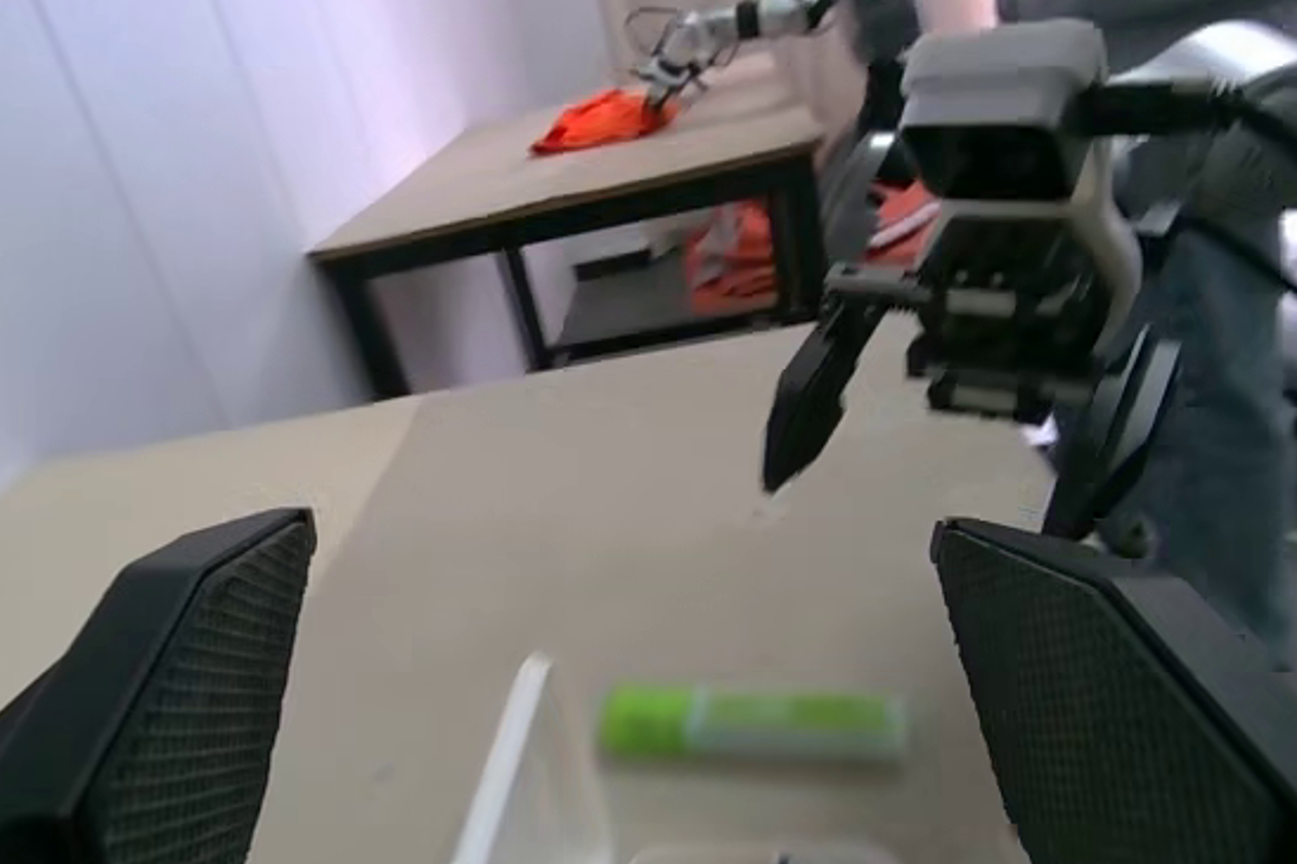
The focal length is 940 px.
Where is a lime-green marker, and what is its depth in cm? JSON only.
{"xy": [644, 720], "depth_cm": 36.7}
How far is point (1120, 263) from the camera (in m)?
0.265
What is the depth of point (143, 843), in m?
0.063
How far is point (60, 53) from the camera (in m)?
0.860
